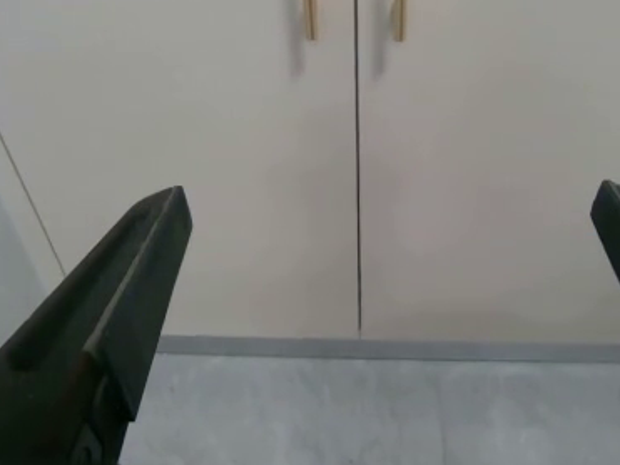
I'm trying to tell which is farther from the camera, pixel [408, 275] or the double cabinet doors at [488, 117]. pixel [408, 275]
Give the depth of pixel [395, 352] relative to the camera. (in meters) ~0.843 m
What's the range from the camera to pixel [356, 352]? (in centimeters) ~85.0 cm
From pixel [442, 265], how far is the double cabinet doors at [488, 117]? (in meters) ~0.198 m
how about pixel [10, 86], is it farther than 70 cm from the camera no
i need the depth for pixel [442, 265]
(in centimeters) ~65.3 cm
